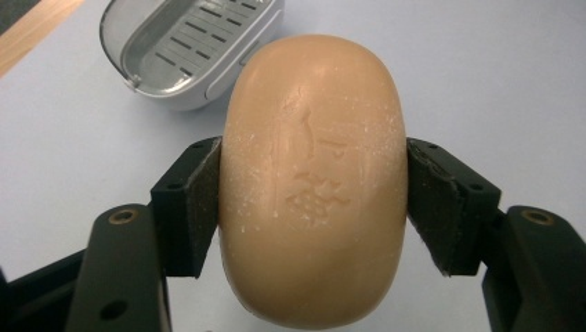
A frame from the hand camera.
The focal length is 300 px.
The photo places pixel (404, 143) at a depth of 9.0cm.
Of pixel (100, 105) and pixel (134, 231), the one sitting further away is pixel (100, 105).
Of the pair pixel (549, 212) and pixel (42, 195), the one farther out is pixel (42, 195).
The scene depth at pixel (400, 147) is 8.7cm.
